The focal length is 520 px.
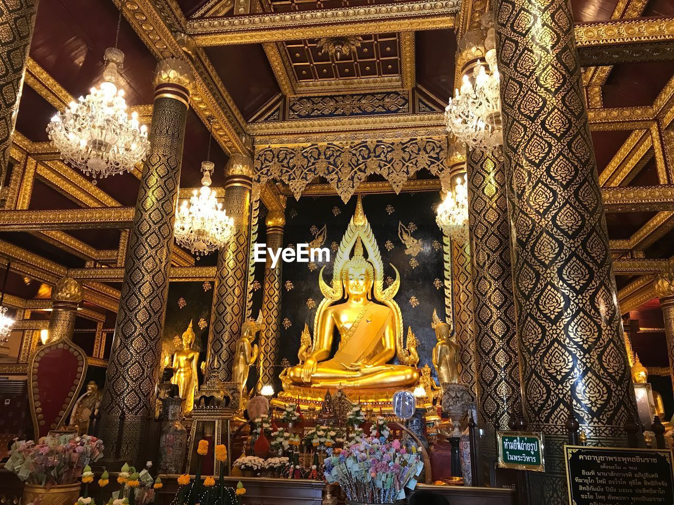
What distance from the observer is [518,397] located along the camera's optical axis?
440 cm

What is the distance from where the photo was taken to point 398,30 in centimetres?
591

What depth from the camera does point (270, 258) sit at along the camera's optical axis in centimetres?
1023

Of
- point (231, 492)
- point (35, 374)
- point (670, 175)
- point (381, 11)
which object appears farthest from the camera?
point (670, 175)

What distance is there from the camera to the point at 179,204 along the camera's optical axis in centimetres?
830

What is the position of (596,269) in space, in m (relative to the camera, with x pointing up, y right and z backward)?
(-0.07, 1.14, -2.29)

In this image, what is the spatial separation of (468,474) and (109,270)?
8.23 m

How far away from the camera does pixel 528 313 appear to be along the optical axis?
94.4 inches

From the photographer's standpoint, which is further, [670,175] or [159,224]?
[670,175]

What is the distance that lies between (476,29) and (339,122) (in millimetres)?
3009

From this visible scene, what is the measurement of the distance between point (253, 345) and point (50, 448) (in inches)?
194

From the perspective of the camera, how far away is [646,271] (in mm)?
9391

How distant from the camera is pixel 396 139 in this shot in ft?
26.0

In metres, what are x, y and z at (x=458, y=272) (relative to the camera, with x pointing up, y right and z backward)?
(-0.30, 1.87, -8.06)

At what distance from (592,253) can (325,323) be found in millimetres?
7690

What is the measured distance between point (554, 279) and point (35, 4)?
344 centimetres

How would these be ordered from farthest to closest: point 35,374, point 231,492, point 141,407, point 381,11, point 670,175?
point 670,175 > point 381,11 > point 141,407 > point 35,374 > point 231,492

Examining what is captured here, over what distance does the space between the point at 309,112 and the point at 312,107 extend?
111mm

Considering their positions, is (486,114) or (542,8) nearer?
(542,8)

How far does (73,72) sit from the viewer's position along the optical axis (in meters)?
6.68

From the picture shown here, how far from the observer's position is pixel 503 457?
2324 mm

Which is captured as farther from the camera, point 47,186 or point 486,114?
point 47,186

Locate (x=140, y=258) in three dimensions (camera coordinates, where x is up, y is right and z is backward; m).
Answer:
(-0.06, -1.96, -5.22)
